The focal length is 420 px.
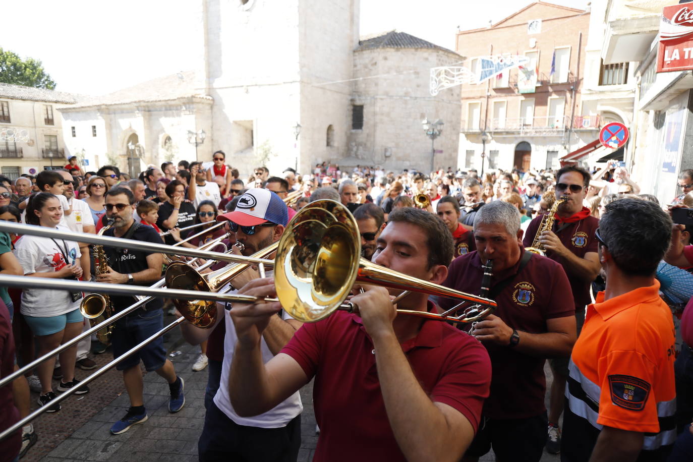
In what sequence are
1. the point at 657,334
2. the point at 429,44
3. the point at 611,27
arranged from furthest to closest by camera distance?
1. the point at 429,44
2. the point at 611,27
3. the point at 657,334

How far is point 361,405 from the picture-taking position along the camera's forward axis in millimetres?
1528

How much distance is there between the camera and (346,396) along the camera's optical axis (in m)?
1.55

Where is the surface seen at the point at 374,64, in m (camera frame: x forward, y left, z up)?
(29.59, -1.97, 11.71)

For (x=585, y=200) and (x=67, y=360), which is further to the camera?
(x=585, y=200)

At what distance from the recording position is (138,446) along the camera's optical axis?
353cm

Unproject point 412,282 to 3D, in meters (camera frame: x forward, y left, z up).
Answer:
(1.52, -0.24, -0.19)

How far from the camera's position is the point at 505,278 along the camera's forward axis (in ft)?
8.48

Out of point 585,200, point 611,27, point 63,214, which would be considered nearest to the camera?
point 63,214

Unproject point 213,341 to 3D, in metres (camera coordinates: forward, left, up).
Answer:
(2.50, 0.80, -0.66)

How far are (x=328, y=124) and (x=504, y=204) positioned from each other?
2729 centimetres

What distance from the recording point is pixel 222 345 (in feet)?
8.14

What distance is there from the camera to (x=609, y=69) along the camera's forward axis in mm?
22047

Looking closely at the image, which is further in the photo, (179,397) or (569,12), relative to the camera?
(569,12)

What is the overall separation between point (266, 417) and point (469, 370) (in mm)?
1223

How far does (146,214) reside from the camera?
17.0 ft

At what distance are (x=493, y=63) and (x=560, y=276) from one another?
16632mm

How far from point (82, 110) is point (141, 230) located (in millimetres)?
35733

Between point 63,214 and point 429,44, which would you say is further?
point 429,44

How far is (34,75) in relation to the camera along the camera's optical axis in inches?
1742

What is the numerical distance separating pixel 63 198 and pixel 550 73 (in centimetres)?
3340

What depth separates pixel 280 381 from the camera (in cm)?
162

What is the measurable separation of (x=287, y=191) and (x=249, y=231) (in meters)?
4.82
